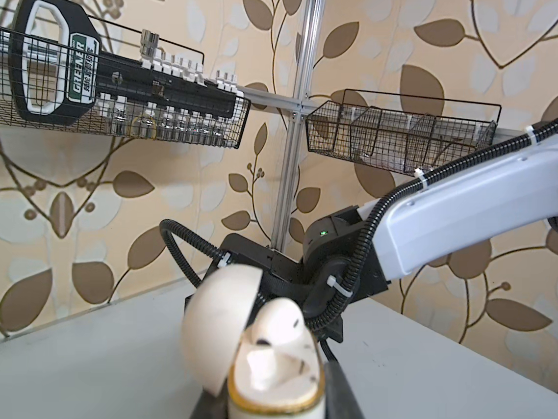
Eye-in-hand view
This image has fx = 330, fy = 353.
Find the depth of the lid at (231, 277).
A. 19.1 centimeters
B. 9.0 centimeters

B.

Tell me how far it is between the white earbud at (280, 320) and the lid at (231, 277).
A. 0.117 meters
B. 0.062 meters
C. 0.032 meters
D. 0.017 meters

D.

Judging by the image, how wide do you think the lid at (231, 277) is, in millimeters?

16 millimeters

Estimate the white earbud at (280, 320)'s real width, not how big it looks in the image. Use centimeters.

1.5 centimeters

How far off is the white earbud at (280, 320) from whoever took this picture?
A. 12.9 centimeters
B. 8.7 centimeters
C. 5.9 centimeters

B.

